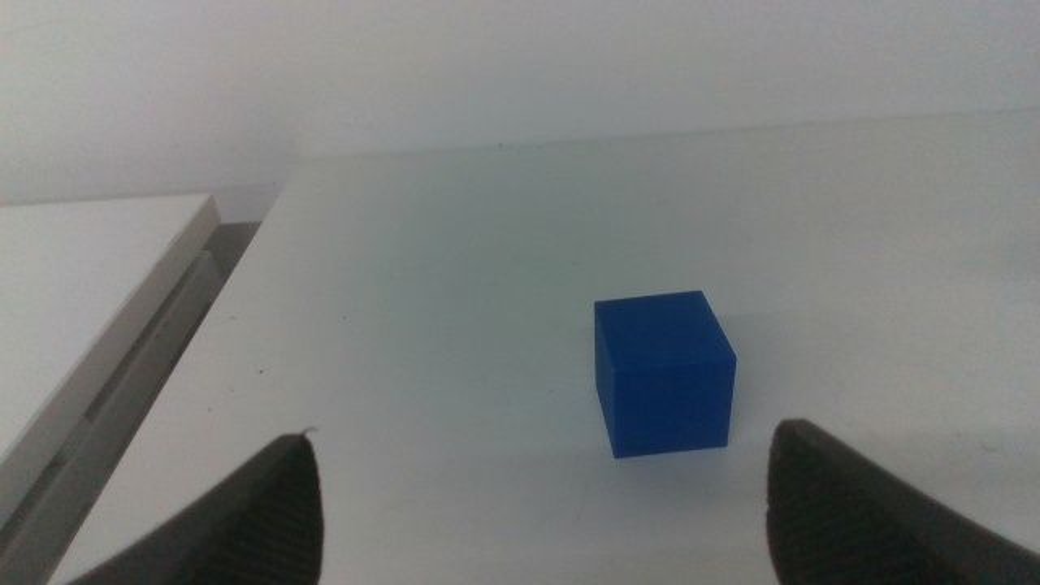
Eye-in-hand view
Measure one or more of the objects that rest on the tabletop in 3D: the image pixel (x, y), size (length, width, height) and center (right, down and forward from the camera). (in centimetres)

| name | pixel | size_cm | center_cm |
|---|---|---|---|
| blue cube | [667, 364] | [5.1, 4.4, 5.4] | [5.9, 3.8, 32.0] |

